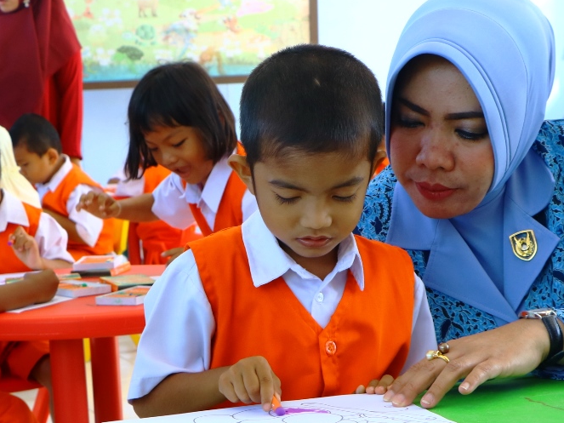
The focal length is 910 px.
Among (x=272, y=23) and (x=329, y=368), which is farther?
(x=272, y=23)

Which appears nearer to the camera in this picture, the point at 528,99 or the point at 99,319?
the point at 528,99

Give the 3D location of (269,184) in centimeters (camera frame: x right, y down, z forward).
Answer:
(-2, -4, 131)

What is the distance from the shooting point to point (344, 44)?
663 cm

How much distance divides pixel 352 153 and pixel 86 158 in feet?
17.6

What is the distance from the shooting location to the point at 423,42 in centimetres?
141

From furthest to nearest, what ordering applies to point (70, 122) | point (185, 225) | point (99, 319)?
1. point (70, 122)
2. point (185, 225)
3. point (99, 319)

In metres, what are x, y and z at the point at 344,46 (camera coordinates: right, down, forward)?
(0.46, -1.23, 6.70)

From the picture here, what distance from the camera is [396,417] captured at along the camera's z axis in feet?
3.46

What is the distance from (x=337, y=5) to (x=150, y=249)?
325 centimetres

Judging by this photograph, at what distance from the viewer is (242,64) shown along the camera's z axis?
6.37m

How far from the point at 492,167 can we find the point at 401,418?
19.7 inches

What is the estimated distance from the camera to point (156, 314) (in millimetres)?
1288

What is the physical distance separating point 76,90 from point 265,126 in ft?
12.5

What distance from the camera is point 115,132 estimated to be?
6.42m

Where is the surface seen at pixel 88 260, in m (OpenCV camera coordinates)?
(-0.61, 0.15, 2.85)

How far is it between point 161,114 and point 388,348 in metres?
1.55

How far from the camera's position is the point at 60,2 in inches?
196

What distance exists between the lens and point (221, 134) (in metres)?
2.78

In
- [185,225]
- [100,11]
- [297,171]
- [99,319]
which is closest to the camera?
[297,171]

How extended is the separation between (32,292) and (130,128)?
2.82 ft

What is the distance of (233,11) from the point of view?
6.27 meters

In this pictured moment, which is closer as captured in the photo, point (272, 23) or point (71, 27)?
point (71, 27)
